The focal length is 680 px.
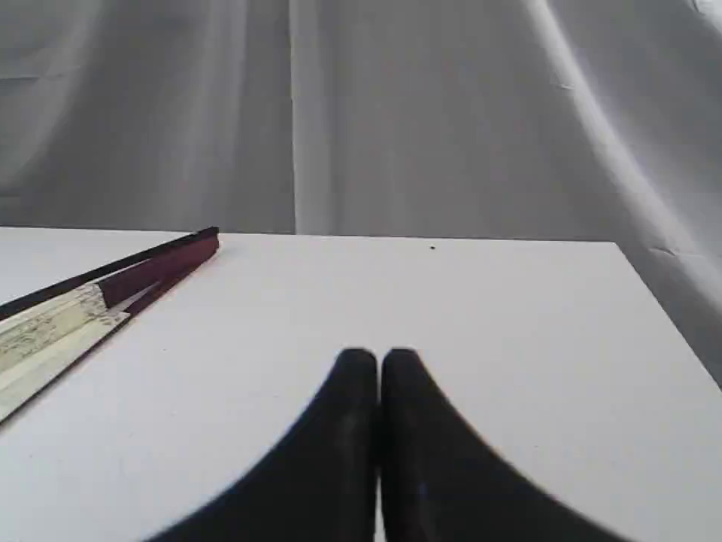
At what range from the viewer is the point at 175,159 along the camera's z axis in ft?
4.872

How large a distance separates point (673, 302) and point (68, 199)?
1370 millimetres

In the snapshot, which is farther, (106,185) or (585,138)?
(106,185)

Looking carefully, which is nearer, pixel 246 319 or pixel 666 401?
pixel 666 401

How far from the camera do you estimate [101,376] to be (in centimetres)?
48.6

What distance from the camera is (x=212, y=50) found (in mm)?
1383

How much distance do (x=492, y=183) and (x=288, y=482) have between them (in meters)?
1.384

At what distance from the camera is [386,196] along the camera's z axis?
4.703ft

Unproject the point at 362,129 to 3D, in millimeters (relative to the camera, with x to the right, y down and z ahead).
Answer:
(2, -289, 1386)

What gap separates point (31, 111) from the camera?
1.478 meters

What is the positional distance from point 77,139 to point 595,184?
43.71 inches

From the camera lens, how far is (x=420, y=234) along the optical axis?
57.48 inches

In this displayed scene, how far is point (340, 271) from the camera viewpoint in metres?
0.626

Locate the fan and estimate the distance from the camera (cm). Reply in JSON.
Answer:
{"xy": [15, 331], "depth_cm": 49.8}

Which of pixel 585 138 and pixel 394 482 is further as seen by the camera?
pixel 585 138

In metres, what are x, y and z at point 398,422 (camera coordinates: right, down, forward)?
(0.005, 0.020, 0.091)

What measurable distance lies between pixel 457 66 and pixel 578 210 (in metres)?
0.398

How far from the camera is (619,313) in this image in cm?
56.3
